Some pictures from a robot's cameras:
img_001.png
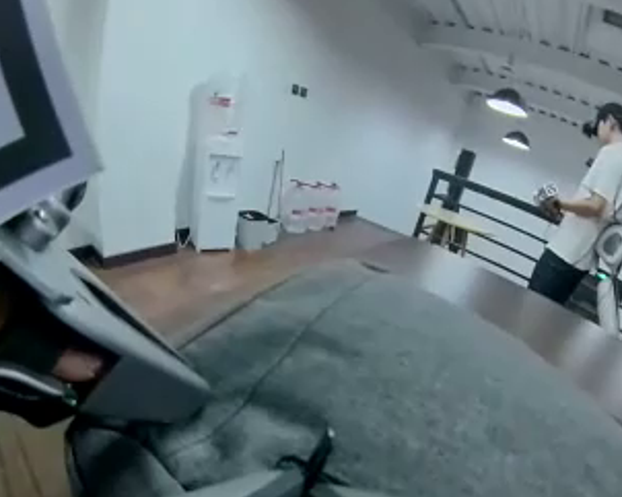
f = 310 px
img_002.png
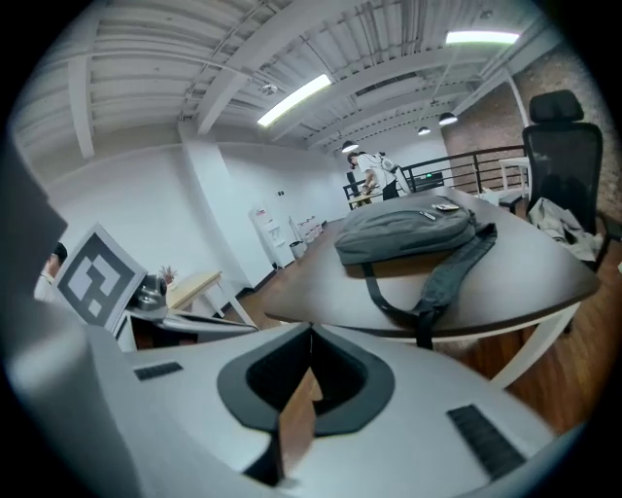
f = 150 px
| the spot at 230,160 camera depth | 2.28 m |
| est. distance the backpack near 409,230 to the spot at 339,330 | 0.34 m |
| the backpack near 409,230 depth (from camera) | 0.32 m |
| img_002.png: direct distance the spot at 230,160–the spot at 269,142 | 1.34 m |
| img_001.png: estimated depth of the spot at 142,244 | 2.06 m |
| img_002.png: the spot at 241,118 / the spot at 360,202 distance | 3.07 m |
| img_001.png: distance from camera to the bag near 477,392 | 0.13 m |
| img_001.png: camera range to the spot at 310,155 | 3.31 m |
